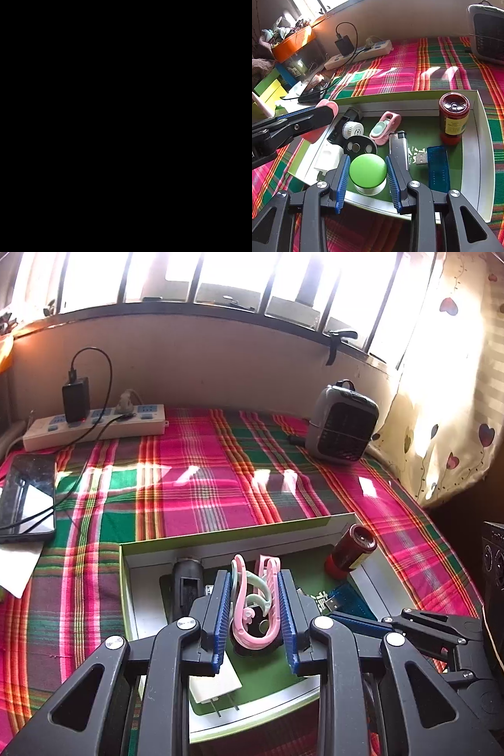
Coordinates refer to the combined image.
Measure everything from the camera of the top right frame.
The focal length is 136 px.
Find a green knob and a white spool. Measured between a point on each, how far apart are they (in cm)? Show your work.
Green knob: pixel (368, 169), depth: about 11.1 cm
White spool: pixel (353, 128), depth: about 18.2 cm
Offset in the image plane: about 3.8 cm
Depth offset = 18.2 - 11.1 = 7.1 cm
Distance = sqrt(offset in the image plane^2 + depth offset^2) = sqrt(3.8^2 + 7.1^2) = 8.1 cm
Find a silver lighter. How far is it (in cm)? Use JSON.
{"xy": [398, 146], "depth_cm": 15.5}
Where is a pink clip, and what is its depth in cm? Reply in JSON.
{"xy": [385, 127], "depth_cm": 16.8}
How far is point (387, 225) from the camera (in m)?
0.113
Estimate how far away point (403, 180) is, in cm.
8.2
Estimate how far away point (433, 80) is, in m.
0.219
